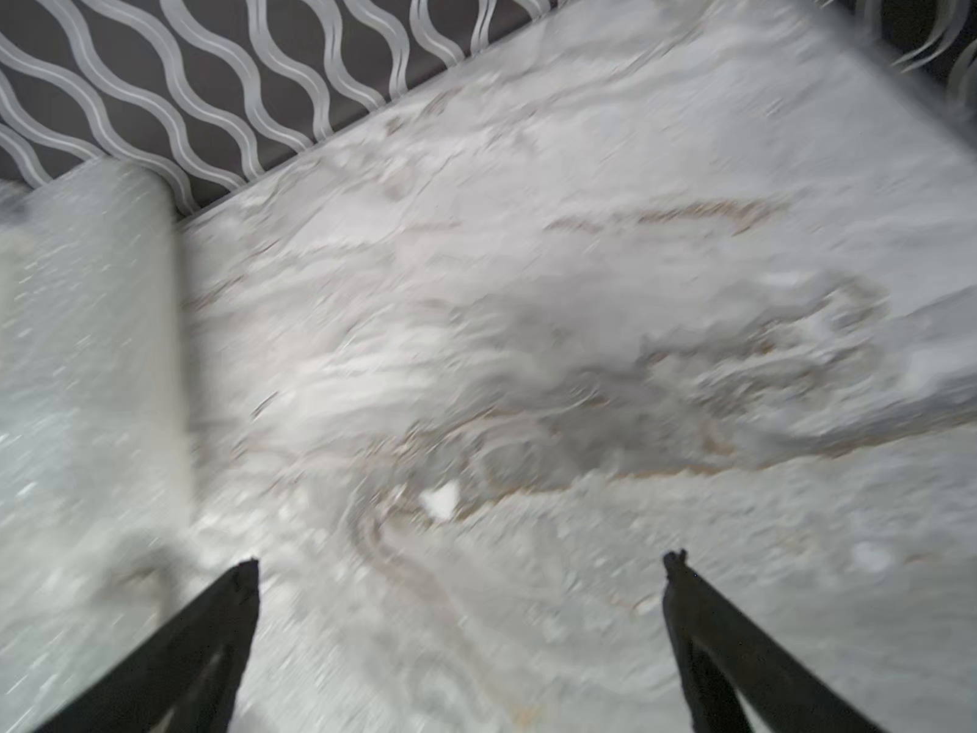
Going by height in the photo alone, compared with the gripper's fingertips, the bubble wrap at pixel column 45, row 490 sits higher.
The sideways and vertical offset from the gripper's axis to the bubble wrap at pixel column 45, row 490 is 21 cm left and 6 cm down.
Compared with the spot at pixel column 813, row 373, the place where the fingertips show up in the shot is lower.
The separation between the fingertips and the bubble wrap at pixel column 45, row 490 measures 24 cm.
